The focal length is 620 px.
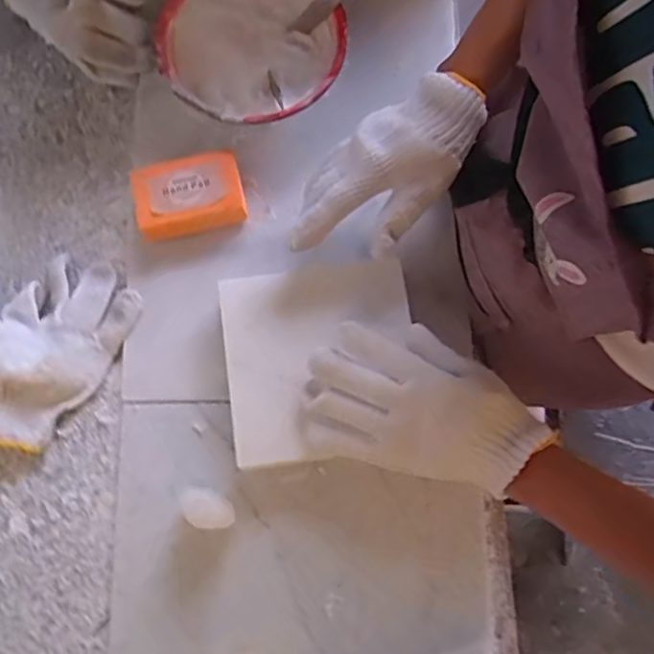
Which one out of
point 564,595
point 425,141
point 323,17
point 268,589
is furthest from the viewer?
point 564,595

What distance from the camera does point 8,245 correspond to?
0.574m

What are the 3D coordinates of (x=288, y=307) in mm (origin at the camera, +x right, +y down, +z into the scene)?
(-31, -16, 503)

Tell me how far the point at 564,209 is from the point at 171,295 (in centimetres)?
35.4

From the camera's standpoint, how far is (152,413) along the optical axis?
534mm

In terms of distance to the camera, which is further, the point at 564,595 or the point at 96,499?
the point at 564,595

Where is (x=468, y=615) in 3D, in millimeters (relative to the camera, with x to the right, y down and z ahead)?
(115, 234, 506)

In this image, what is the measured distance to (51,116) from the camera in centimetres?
60.0

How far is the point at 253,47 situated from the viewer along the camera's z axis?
1.864ft

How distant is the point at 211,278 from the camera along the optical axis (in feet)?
1.791

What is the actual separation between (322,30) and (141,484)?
0.434 meters

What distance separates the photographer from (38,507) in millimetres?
528

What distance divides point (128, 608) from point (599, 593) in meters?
1.107

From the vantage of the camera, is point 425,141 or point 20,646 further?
point 20,646

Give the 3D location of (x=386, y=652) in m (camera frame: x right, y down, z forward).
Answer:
(0.047, 0.258, 0.495)

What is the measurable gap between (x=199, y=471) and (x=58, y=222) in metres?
0.263

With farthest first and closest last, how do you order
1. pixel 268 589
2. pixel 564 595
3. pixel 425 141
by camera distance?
pixel 564 595, pixel 268 589, pixel 425 141

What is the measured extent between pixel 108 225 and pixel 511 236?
36.0 cm

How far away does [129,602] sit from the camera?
506mm

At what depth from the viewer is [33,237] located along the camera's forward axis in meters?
0.578

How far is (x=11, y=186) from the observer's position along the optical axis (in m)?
0.585

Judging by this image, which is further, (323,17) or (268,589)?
(323,17)

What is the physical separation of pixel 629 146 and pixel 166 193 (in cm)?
39.9
